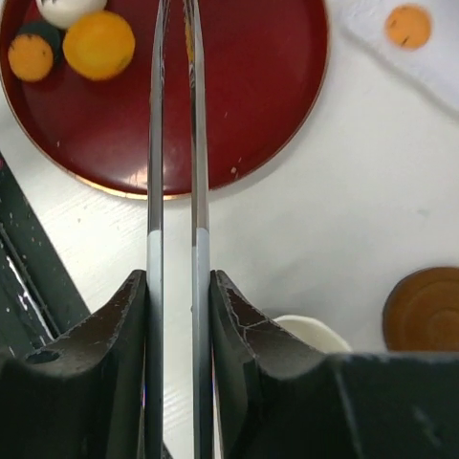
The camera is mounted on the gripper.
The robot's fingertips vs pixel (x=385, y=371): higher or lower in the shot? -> higher
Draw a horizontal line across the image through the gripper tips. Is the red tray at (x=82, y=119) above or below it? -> above
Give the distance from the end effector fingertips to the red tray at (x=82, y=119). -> approximately 11.3 in
